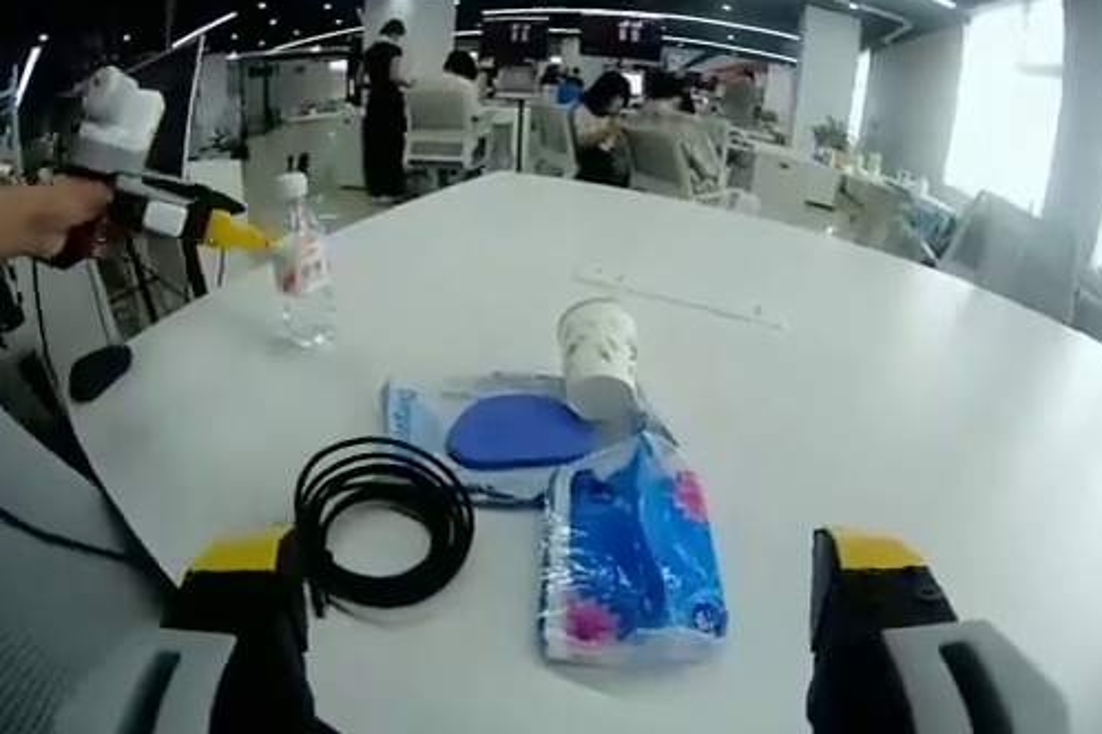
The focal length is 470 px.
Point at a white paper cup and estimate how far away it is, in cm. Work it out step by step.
Location: (598, 357)
Edge pixels: (596, 299), (601, 422)
Size in the image = √((601 - 596)² + (422 - 299)²) = 123 px
Physical size ≈ 10.1 cm
Depth = focal length × physical size / size in the image = 470 × 10.1 / 123 = 38.6 cm
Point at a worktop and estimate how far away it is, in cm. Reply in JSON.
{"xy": [948, 412], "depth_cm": 40.4}
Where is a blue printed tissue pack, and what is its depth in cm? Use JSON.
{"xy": [631, 556], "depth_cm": 24.0}
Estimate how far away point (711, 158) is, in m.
2.077
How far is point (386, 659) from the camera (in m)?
0.195
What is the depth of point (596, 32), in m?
2.834
